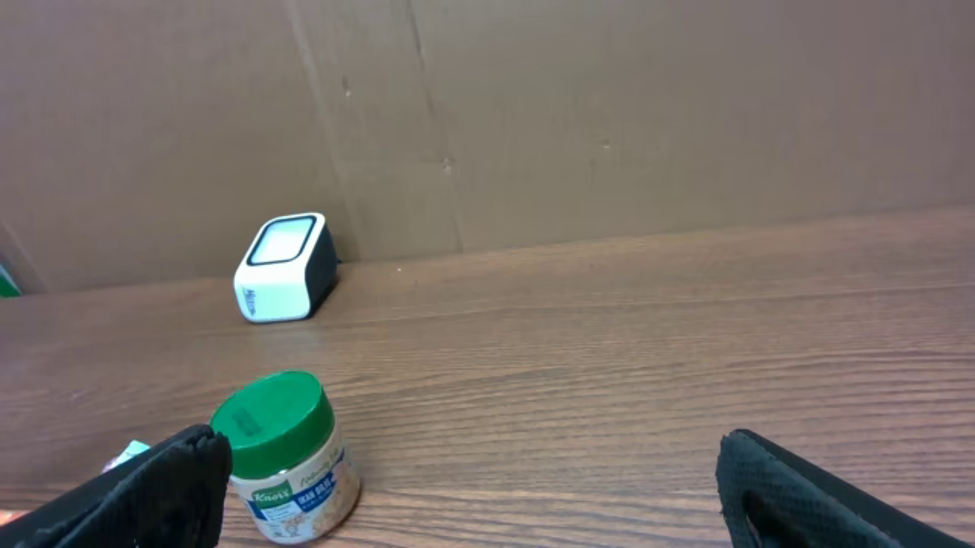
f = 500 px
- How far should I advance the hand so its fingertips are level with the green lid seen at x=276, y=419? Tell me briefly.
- 5.7 inches along the approach axis.
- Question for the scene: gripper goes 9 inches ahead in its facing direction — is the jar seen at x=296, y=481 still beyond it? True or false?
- False.
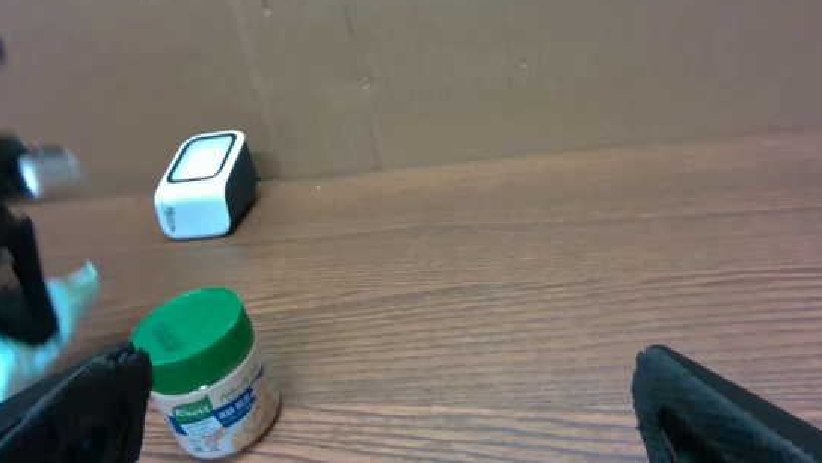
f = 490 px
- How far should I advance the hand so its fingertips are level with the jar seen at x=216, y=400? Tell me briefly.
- 5.1 inches along the approach axis.
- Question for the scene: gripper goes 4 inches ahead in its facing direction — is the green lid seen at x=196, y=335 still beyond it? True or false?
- True.
